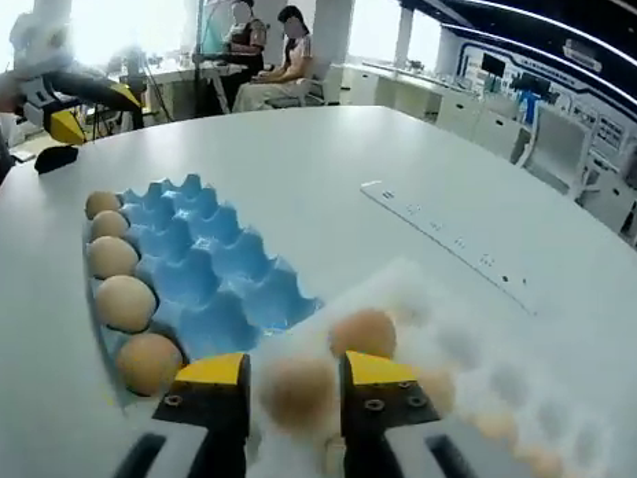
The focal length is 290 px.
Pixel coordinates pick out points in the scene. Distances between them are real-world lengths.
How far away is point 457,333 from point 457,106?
101.95 inches

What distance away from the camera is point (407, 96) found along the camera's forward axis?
10.328 feet

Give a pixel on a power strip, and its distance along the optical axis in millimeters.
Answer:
(444, 241), 335 millimeters

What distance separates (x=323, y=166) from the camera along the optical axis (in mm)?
454

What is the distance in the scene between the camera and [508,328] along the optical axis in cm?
23.1

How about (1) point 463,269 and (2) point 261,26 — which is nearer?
(1) point 463,269

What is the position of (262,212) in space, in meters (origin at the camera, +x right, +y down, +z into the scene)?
(-0.065, -0.031, 0.331)

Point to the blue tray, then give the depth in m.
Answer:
[212, 279], 0.202 m

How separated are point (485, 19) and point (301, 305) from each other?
771.4cm

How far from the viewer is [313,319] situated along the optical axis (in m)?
0.182

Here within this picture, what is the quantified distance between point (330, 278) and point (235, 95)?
2156mm

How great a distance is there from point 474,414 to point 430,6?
784.5 cm

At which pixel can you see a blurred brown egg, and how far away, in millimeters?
(297, 393), 136 millimeters

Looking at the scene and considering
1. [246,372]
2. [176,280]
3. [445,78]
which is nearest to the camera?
[246,372]

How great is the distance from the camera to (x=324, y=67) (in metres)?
2.013

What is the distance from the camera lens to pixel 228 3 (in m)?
1.237

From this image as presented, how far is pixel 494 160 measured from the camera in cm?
68.5

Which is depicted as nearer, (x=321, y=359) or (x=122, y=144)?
(x=321, y=359)

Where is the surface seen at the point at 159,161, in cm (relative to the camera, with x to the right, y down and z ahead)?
(-25.8, -12.5, 40.9)

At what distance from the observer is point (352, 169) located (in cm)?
46.5
